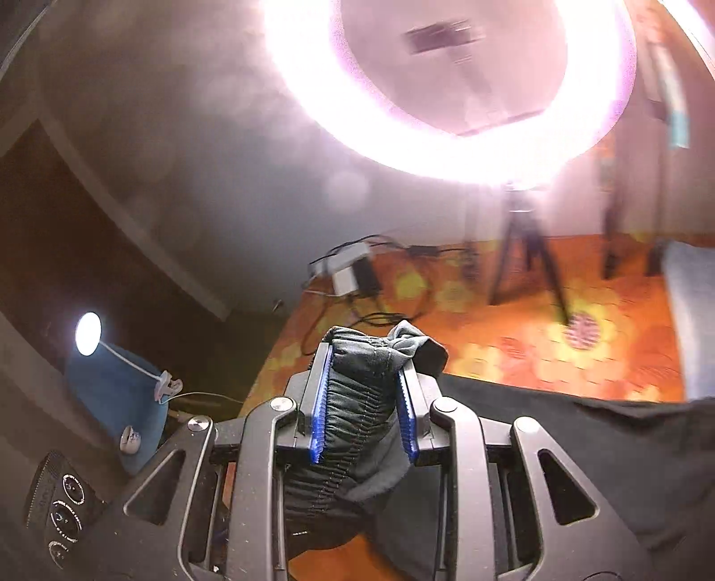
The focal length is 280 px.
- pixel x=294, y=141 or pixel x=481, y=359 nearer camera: pixel x=481, y=359
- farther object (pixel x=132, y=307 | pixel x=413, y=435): pixel x=132, y=307
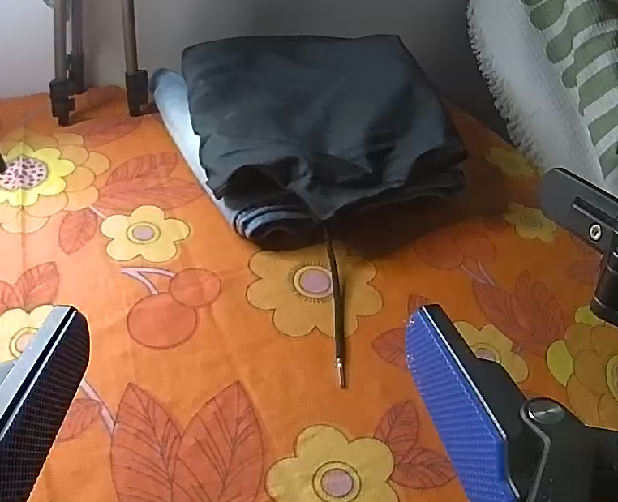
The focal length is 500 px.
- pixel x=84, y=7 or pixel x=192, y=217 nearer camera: pixel x=192, y=217
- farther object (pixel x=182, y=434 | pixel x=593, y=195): pixel x=182, y=434
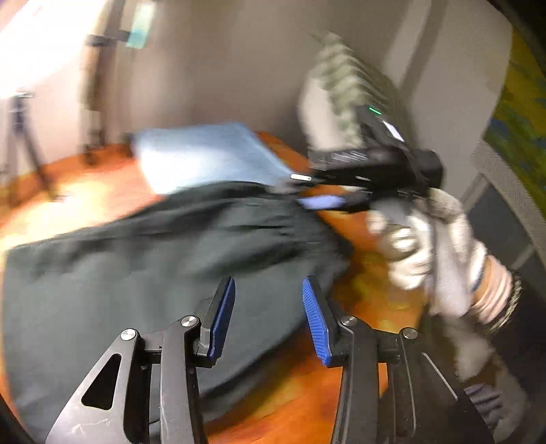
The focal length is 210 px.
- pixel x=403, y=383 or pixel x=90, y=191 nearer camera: pixel x=403, y=383
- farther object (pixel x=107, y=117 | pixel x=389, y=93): pixel x=389, y=93
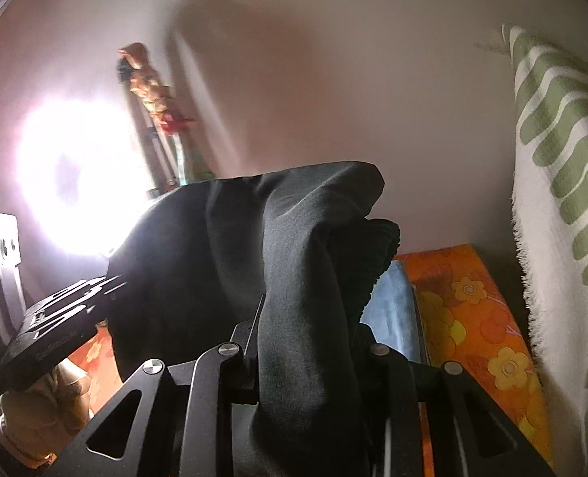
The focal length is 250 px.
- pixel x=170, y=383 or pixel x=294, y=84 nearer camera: pixel x=170, y=383
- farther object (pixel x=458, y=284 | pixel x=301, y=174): pixel x=458, y=284
